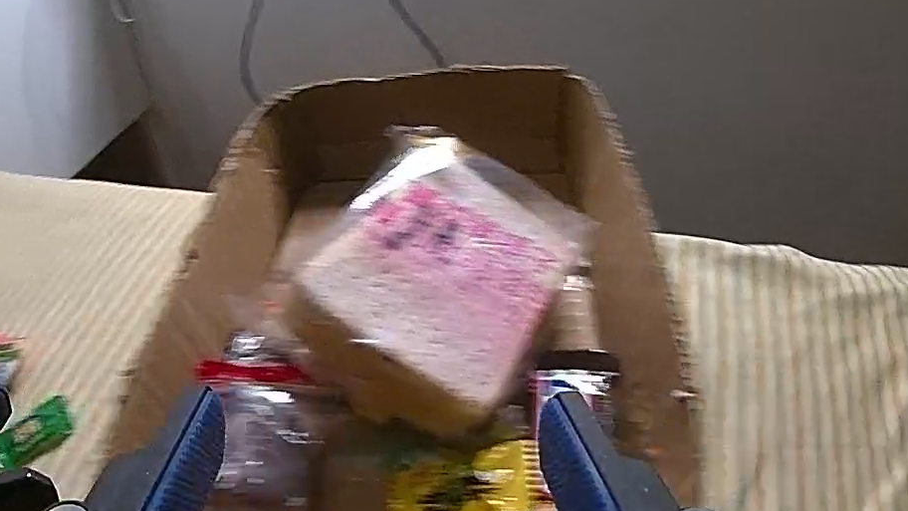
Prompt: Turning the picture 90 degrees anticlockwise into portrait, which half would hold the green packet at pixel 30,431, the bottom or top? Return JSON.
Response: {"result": "bottom"}

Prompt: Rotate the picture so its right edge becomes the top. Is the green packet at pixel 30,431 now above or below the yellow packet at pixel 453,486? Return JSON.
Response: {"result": "below"}

